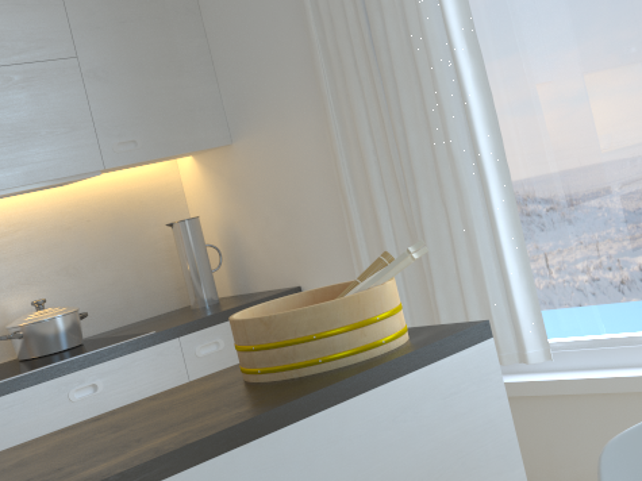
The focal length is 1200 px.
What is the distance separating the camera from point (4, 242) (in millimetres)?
4491

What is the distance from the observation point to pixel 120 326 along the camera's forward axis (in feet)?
15.7

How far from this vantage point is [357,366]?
2.42 m

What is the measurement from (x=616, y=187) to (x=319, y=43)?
1.21 m

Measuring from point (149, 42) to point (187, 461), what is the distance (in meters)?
2.77

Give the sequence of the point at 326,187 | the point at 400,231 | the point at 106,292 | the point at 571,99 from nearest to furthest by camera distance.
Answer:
the point at 571,99, the point at 400,231, the point at 326,187, the point at 106,292

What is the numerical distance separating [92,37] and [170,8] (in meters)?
0.39

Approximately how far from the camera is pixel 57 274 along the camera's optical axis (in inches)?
182

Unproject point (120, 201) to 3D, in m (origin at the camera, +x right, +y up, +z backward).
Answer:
(-0.80, 0.16, -4.84)

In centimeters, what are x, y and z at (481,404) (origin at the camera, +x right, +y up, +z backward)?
(35, -35, -256)

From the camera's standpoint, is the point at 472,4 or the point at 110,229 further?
the point at 110,229

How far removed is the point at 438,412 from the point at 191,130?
2411 mm

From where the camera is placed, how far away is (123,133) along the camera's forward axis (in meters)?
4.43

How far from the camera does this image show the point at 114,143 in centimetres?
439

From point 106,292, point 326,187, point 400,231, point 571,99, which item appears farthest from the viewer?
point 106,292

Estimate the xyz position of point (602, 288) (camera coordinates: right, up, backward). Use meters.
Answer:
(0.88, -0.15, -3.73)

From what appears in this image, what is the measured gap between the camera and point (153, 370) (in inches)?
164

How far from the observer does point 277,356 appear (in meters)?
2.49

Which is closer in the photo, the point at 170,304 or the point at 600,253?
the point at 600,253

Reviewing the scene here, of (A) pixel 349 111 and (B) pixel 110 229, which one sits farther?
(B) pixel 110 229

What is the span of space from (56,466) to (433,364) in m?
0.78

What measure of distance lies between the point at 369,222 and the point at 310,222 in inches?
15.5

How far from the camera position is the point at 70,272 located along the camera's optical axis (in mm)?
4659
